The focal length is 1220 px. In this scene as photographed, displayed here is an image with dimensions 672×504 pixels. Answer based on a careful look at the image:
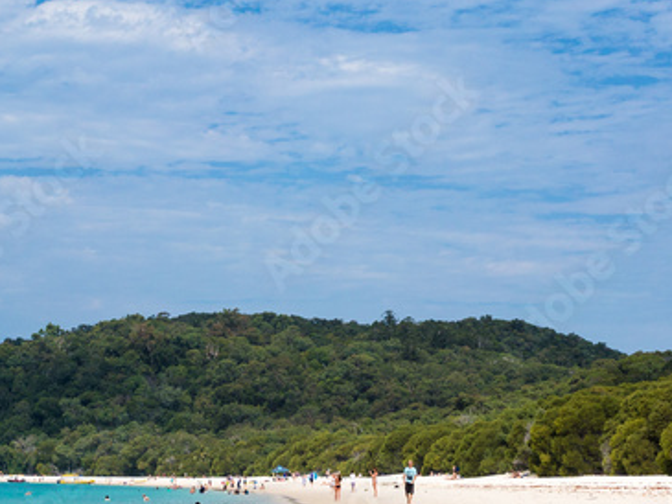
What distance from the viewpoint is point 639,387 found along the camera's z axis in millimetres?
79009

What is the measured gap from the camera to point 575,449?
7712cm

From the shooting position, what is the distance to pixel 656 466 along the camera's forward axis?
65.5 m

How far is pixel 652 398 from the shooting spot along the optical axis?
69.9 meters
